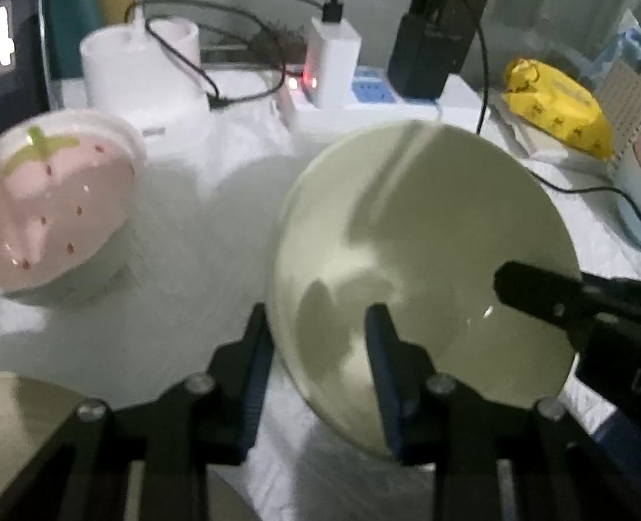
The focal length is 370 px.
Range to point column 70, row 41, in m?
0.220 m.

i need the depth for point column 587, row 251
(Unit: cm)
25.1 cm.

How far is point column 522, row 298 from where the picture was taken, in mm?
129 mm.

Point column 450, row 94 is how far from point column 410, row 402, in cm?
30.8 cm.

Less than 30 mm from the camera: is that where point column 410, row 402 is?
No.

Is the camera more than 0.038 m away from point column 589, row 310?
Yes.

